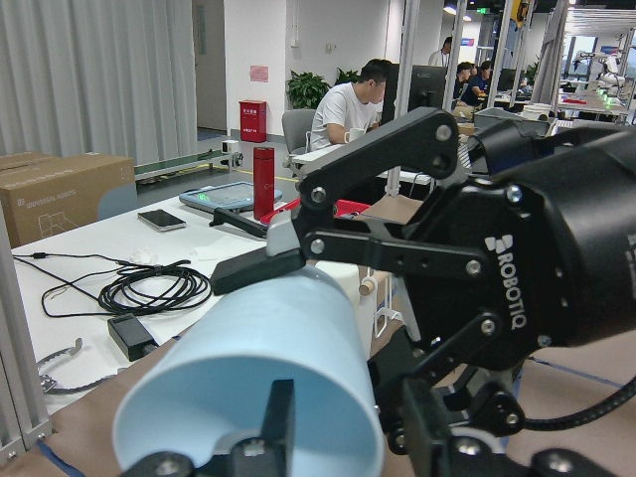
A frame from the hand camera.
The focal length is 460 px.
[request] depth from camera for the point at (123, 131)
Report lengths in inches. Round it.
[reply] roughly 158 inches
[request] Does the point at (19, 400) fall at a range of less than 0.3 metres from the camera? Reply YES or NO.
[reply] NO
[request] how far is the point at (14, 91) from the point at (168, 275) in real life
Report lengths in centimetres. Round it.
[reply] roughly 302 centimetres
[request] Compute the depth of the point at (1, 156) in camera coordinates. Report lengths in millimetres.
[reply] roughly 3116 millimetres
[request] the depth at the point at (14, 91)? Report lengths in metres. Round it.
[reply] roughly 3.20 metres
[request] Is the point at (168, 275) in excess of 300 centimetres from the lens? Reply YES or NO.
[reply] NO
